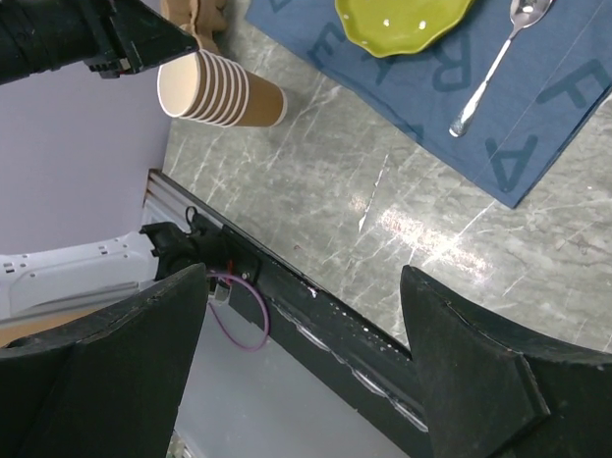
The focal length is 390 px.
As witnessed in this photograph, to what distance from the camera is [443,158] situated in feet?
1.414

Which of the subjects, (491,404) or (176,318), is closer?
(491,404)

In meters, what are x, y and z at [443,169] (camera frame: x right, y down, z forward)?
(0.157, -0.068, 0.435)

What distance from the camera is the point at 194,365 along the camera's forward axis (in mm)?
794

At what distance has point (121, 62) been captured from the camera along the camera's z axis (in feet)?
1.169

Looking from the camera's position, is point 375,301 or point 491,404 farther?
point 375,301

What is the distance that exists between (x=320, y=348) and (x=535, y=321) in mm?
292

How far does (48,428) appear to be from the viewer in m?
0.066

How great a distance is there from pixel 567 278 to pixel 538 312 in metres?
0.044

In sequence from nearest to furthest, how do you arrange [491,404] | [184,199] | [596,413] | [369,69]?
1. [596,413]
2. [491,404]
3. [369,69]
4. [184,199]

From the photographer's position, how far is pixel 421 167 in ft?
1.484

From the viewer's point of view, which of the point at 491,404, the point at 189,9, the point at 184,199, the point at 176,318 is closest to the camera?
the point at 491,404

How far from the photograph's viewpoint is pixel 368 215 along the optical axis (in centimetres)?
50.5

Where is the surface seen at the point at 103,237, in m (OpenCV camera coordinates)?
(-0.440, 0.019, 0.847)

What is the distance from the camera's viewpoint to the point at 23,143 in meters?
0.665

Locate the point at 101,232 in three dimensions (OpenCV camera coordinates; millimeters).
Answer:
(-441, 8, 841)

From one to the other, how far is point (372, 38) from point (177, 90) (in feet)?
0.826

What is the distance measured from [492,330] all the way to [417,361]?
0.146ft

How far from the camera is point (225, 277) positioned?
671 millimetres

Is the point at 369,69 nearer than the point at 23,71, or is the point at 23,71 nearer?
the point at 23,71

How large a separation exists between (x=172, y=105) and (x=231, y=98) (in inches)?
2.94

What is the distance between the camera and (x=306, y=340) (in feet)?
1.923

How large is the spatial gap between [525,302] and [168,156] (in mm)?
706
